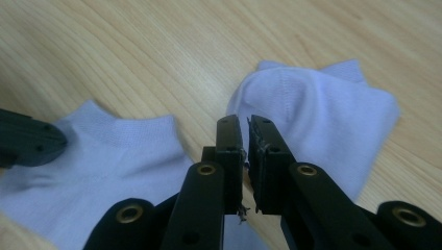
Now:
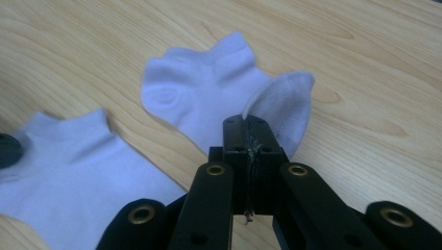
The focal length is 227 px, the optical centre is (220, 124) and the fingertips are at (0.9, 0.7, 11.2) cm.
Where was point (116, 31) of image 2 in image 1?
[193, 20]
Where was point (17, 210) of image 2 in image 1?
[48, 228]
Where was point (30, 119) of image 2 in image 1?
[78, 107]
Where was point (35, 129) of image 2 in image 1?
[84, 123]
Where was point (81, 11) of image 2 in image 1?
out of view
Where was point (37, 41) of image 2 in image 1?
[96, 9]
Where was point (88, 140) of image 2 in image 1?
[149, 152]
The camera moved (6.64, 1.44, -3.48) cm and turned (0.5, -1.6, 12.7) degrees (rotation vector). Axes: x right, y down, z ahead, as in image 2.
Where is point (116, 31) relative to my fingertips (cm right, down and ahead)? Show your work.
Match in image 1: (193, 20)
Lens distortion: small
Without the rotation = (193, 20) rotated by (-0.5, 1.6, -12.7) degrees = (178, 31)
Disparity in x = 178 - 116 = 62 px
Pixels from centre = 178 - 220 = -42 px
Depth = (focal length · move right - pixels from centre · move ahead) / disparity = (227 · 6.64 - (-42) · (-3.48)) / 62 = (1507.28 - 146.16) / 62 = 1361.12 / 62 = 22.0 cm
Right of the camera = (x - centre x) · depth / focal length = (116 - 220) · 22.0 / 227 = -10.1 cm
Down from the camera = (y - centre y) · depth / focal length = (31 - 124) · 22.0 / 227 = -9.0 cm
Offset = (right, down, depth) - fingertips = (-10.1, -9.0, 22.0) - (0.9, 0.7, 11.2) = (-11.0, -9.7, 10.8) cm
Would the fingertips close on that exact spot? no
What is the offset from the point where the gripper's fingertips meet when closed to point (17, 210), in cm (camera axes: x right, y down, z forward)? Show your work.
Match in image 1: (48, 228)
Lens distortion: small
Without the rotation = (48, 228) rotated by (-0.5, 1.6, -12.7) degrees = (84, 263)
Disparity in x = 84 - 17 = 67 px
Pixels from centre = 84 - 220 = -136 px
Depth = (focal length · move right - pixels from centre · move ahead) / disparity = (227 · 6.64 - (-136) · (-3.48)) / 67 = (1507.28 - 473.28) / 67 = 1034 / 67 = 15.4 cm
Right of the camera = (x - centre x) · depth / focal length = (17 - 220) · 15.4 / 227 = -13.8 cm
Down from the camera = (y - centre y) · depth / focal length = (210 - 124) · 15.4 / 227 = 5.8 cm
Offset = (right, down, depth) - fingertips = (-13.8, 5.8, 15.4) - (0.9, 0.7, 11.2) = (-14.7, 5.1, 4.2) cm
Would the fingertips close on that exact spot? no
